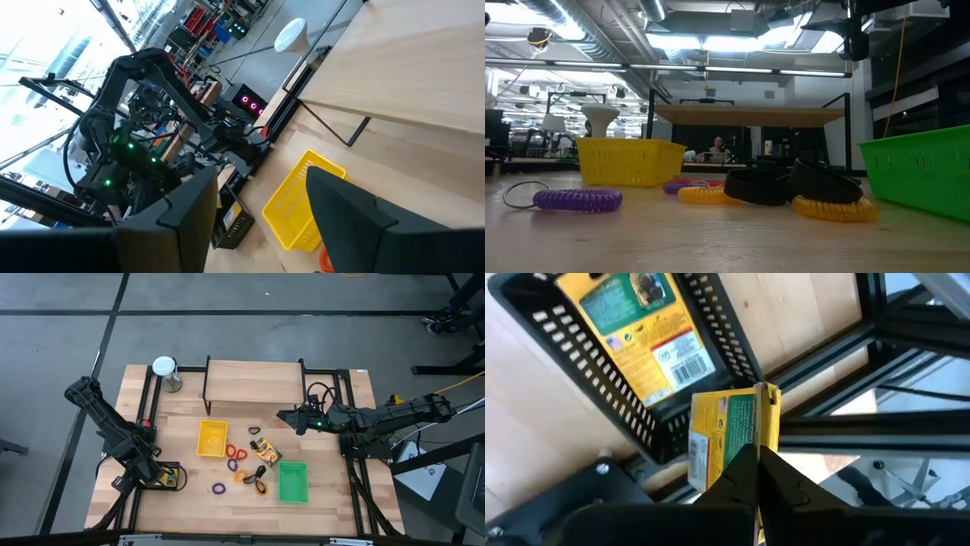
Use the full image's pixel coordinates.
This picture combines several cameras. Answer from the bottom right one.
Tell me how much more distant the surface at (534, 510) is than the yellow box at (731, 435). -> approx. 10.3 centimetres
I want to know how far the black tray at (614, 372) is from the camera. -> approx. 20.6 centimetres
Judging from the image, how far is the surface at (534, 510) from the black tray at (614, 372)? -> approx. 14.8 centimetres
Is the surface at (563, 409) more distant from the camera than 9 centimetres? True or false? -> true
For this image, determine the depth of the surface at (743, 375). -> approx. 22.9 centimetres
